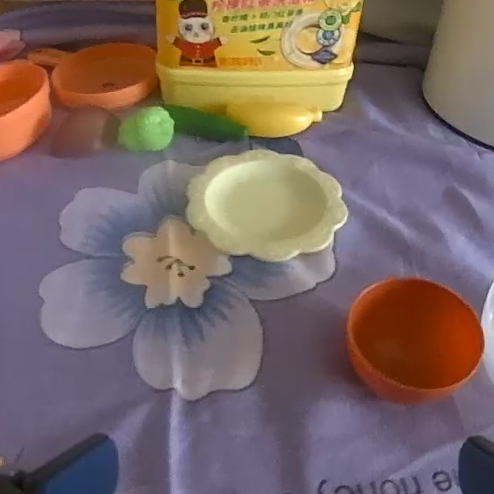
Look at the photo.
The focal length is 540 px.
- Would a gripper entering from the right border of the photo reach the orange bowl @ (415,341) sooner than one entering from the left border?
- Yes.
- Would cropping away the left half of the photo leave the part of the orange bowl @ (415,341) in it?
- Yes.
